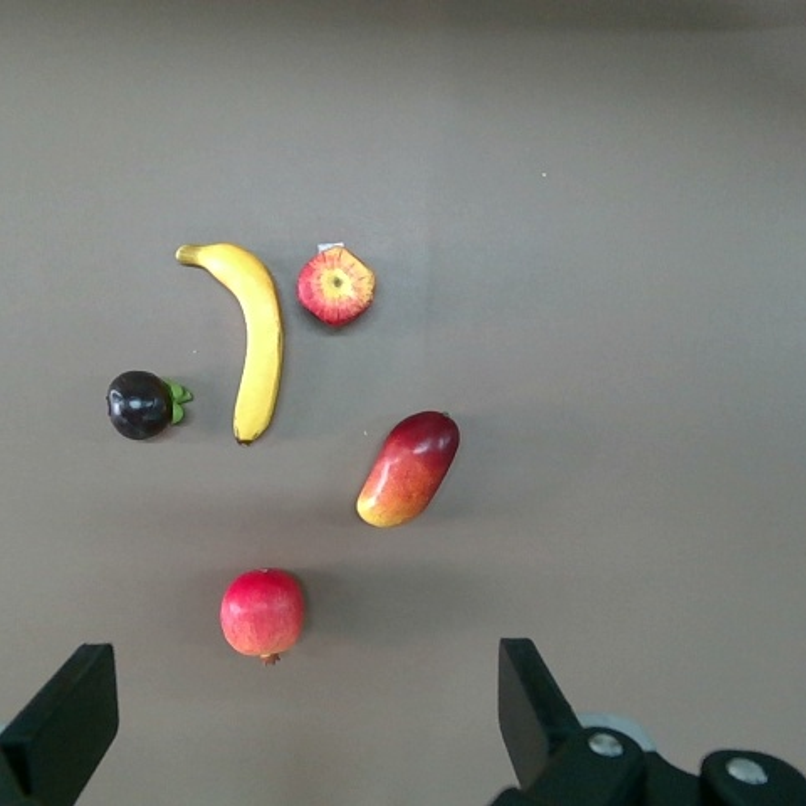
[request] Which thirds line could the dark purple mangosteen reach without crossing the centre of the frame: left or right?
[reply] left
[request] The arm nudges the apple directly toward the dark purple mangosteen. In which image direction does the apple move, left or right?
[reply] left
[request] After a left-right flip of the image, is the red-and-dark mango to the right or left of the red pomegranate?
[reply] left
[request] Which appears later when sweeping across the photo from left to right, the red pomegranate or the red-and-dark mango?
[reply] the red-and-dark mango
